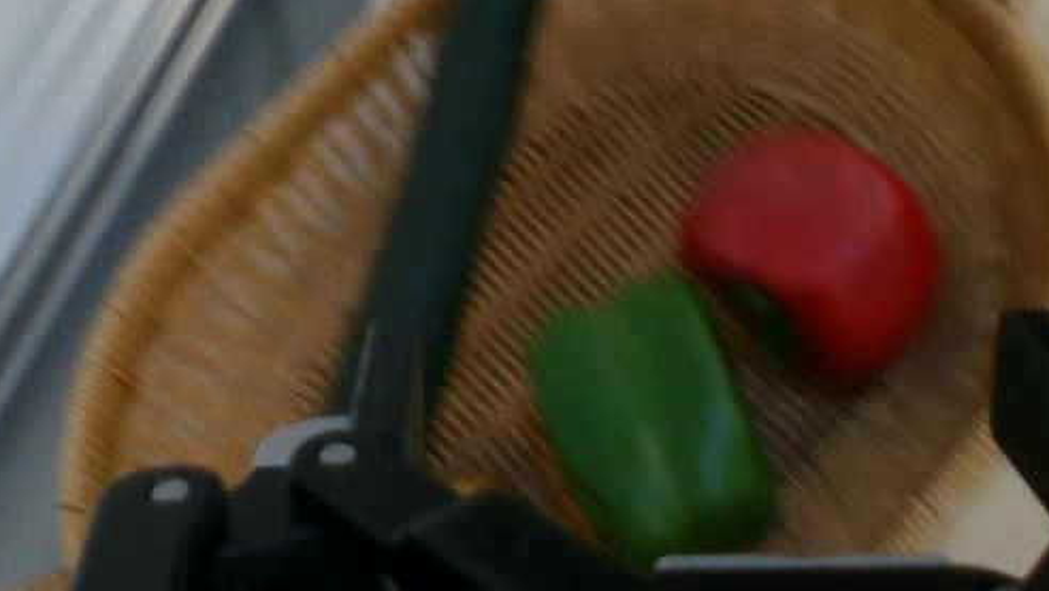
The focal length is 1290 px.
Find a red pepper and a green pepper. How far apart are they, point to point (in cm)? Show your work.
Red pepper: at (815, 246), depth ~ 42.0 cm
Green pepper: at (653, 419), depth ~ 40.7 cm
Difference in the image plane ~ 7.6 cm
Depth difference = 42.0 - 40.7 = 1.3 cm
Straight-line distance = sqrt(difference in the image plane**2 + depth difference**2) = sqrt(7.6**2 + 1.3**2) = 7.7 cm
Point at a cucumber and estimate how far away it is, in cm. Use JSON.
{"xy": [461, 131], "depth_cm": 47.9}
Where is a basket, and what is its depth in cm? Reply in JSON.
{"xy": [271, 261], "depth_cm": 51.0}
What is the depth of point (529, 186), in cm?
52.3
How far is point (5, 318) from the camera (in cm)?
64.2
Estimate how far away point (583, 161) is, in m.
0.52
